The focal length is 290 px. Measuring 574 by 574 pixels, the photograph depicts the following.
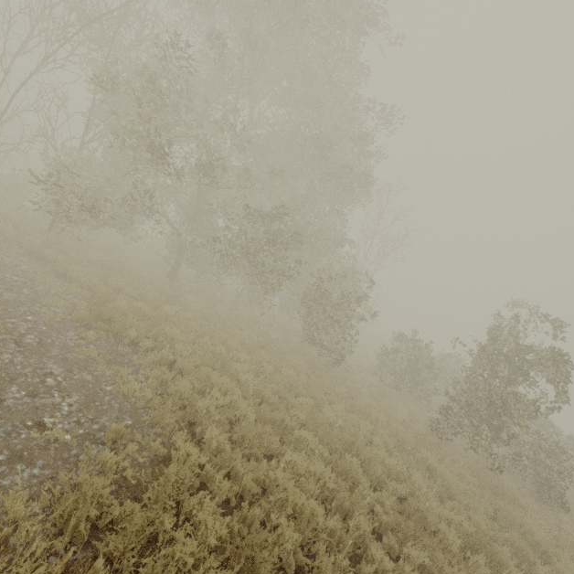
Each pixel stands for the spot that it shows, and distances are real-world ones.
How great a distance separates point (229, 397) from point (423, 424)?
10.3 m

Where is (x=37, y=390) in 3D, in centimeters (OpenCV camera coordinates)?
(-444, 185, 521)

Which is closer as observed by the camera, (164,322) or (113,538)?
(113,538)

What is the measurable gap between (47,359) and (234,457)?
14.4 feet

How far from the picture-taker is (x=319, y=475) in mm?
6363

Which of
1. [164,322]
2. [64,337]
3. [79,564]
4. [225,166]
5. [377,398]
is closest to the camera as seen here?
[79,564]

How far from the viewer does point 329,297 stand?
13.2 meters

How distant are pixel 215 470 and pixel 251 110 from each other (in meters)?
16.0

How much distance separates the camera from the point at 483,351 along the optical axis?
1091 centimetres

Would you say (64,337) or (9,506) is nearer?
(9,506)

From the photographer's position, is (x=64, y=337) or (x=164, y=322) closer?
(x=64, y=337)

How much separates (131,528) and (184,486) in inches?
45.3

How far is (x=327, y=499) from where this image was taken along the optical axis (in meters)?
6.03

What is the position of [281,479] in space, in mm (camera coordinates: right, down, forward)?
(-94, 3557, 5428)

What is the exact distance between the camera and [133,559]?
11.2 ft

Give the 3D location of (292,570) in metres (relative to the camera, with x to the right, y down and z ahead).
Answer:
(0.08, 4.09, 4.24)

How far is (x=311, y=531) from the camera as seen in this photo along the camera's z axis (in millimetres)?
5113

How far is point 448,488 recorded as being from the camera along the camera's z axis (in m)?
8.41

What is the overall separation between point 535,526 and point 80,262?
1785 centimetres

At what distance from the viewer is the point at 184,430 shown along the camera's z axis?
6.01 metres

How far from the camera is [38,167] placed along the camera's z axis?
3001 centimetres

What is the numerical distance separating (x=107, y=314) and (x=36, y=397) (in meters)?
3.30

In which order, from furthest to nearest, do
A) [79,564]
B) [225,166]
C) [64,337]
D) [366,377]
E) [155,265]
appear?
[155,265] > [366,377] > [225,166] > [64,337] > [79,564]
